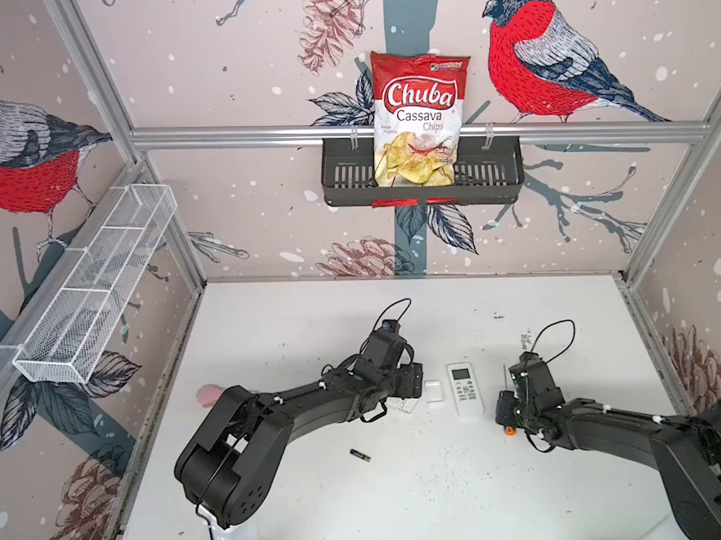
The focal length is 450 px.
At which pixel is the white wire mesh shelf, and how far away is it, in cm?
(90, 289), 78.5 cm
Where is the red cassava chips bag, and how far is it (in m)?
(418, 98), 0.842 m
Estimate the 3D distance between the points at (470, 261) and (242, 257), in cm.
62.4
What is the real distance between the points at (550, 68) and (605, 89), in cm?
12.5
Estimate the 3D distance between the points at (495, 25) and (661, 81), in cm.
35.4
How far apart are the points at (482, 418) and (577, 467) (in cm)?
20.4
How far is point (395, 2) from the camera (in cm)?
80.6
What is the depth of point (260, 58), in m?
0.869
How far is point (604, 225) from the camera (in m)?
1.166
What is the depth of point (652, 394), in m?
1.026
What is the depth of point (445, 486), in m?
0.876
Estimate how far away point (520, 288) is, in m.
1.287
